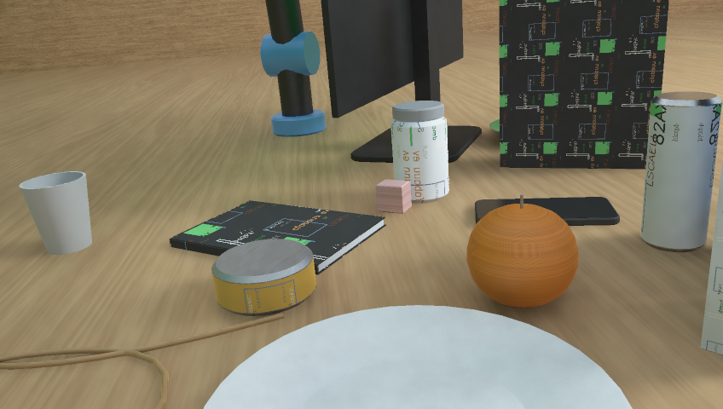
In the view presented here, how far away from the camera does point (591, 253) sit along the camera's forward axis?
1.763 ft

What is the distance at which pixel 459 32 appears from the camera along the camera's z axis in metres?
1.178

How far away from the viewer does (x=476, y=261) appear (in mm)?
440

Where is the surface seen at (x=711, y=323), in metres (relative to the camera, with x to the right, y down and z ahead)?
(0.221, 0.075, 0.377)

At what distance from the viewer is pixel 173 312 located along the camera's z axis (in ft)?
1.620

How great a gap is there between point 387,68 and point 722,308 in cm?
54.5

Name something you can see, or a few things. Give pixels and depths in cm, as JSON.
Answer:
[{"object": "monitor", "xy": [391, 60], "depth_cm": 83.0}, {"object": "block", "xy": [393, 196], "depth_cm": 67.3}]

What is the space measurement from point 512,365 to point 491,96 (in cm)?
109.3

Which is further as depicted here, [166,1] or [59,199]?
[166,1]

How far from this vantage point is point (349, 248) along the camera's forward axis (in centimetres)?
58.8

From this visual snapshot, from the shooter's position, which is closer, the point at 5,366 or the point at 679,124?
the point at 5,366

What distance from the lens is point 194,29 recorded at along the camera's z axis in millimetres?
3547

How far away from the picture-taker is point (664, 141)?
1.642ft

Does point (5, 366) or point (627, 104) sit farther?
point (627, 104)

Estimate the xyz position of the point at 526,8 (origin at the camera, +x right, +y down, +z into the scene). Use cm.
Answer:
(20.6, -24.4, 74.5)

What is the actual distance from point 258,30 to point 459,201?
3.152 meters

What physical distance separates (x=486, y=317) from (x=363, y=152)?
0.546 metres

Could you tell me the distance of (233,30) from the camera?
3570 mm
